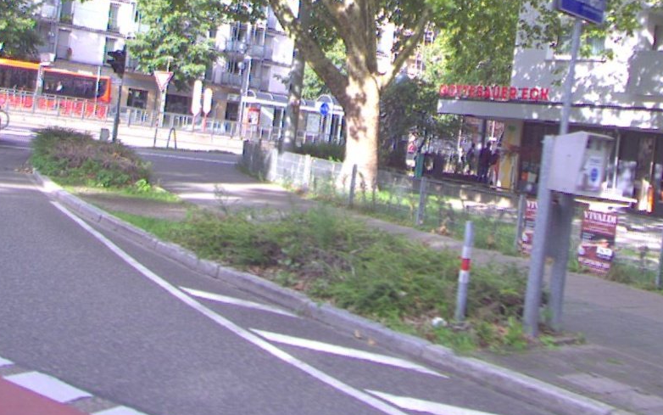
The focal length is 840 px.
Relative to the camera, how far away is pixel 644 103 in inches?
1083

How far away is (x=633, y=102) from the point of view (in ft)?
91.4

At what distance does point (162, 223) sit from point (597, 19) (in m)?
6.20

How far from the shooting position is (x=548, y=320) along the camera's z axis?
7887mm

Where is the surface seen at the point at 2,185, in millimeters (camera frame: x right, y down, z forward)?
(-5420, -352, 13756)

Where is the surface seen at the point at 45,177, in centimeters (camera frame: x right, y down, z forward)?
(-532, -55, 1551)

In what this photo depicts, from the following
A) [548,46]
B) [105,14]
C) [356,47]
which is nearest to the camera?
[356,47]

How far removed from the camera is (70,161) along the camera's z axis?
649 inches

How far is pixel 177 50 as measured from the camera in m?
62.7

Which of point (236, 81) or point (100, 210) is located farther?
point (236, 81)

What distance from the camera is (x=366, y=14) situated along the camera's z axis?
21.9 metres

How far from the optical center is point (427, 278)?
300 inches

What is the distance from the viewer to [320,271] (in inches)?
323

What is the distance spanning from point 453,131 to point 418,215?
1916 cm

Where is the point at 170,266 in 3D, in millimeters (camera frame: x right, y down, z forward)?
(-1700, 585, 8887)

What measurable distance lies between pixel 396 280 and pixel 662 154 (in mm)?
22177

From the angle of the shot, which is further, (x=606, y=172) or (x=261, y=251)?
(x=261, y=251)

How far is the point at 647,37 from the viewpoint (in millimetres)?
27520

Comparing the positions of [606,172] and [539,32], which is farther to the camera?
[539,32]

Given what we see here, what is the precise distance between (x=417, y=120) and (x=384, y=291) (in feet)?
91.1

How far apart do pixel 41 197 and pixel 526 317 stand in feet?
27.6

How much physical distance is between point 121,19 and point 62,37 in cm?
507

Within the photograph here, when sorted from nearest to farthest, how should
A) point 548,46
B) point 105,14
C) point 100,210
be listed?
point 100,210 → point 548,46 → point 105,14
